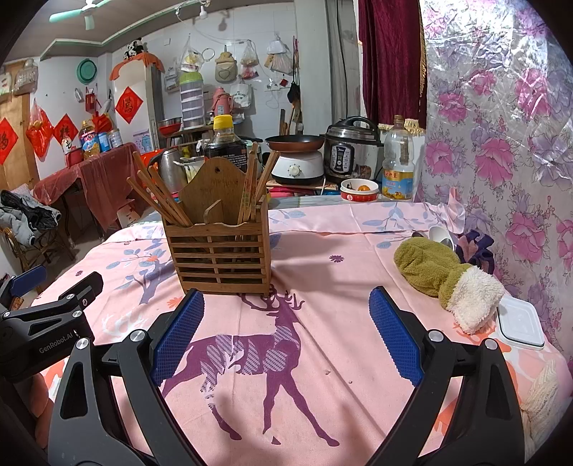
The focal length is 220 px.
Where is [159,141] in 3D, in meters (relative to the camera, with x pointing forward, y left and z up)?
(2.044, 1.431, 0.988)

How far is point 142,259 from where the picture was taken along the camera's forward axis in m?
0.413

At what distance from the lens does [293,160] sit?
2.775ft

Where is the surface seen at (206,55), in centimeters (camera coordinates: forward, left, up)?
(176.7, 90.2, 193.1)

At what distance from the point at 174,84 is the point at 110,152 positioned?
1150 mm

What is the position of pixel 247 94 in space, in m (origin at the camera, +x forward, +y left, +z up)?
(1.976, 0.417, 1.415)

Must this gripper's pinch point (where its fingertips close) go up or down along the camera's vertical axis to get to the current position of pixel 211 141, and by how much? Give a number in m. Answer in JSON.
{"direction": "up", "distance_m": 0.181}

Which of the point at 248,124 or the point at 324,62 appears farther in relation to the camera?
the point at 248,124

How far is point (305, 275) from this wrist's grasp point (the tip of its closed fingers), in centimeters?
22.8

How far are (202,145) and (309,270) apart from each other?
6.364ft

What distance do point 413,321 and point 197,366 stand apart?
23.1 centimetres

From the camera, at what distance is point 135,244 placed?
49.0cm

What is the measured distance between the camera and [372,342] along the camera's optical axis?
22.0cm

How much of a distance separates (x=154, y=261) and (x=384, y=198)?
66.3 cm

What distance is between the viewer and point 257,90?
202.7 cm

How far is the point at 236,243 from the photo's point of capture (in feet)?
0.936

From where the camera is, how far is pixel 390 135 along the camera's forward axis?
0.604 meters

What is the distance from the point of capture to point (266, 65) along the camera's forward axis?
1.866 meters

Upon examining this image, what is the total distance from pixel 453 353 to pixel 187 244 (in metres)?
0.311

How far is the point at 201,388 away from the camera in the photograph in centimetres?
17.3

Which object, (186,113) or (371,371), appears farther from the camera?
(186,113)

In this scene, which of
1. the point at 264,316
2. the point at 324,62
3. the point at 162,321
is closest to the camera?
the point at 162,321

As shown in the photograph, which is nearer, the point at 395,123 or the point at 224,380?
the point at 224,380

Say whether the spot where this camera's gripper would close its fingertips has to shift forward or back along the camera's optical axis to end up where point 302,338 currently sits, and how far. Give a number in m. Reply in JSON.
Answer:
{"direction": "forward", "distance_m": 0.105}

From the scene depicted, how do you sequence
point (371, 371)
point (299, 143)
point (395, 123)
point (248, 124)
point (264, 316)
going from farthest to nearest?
point (248, 124), point (299, 143), point (395, 123), point (264, 316), point (371, 371)

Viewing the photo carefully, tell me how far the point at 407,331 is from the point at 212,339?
240 mm

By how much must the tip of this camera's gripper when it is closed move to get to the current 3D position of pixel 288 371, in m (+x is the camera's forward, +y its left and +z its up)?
(0.067, -0.001, -0.113)
